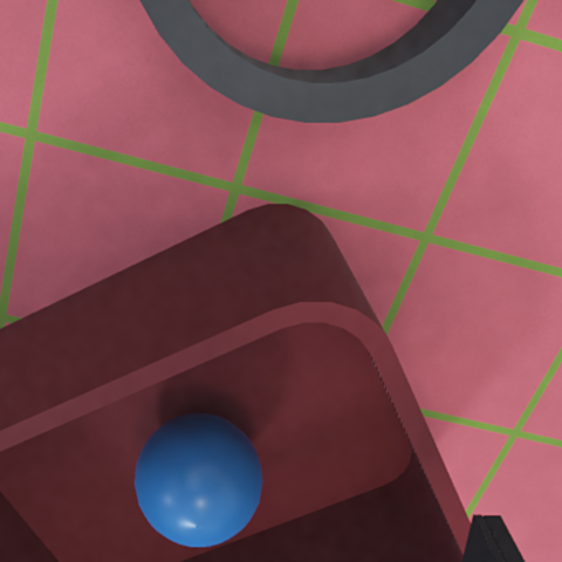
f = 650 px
To point the jaws dead-on at the bin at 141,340, how much should they move horizontally and vertically in the tool frame?
A. 1.6 centimeters to the left, 2.0 centimeters up
B. 1.6 centimeters to the left, 2.0 centimeters down
Answer: A.
Give the straight-line distance between the ball and the tool tip.
A. 10.1 centimeters
B. 6.2 centimeters
Answer: B.
How far left or right of the fingertips is the spot at 19,226?
A. 5.6 centimeters to the left
B. 5.6 centimeters to the right
Answer: A.
how far is the spot at 19,226 off the gripper line vertically in the hand cam
A. 2.8 centimeters up
B. 2.8 centimeters down
Answer: A.
tcp to the bin along the approach axis, how far
A. 4.1 centimeters
B. 8.7 centimeters
Answer: A.
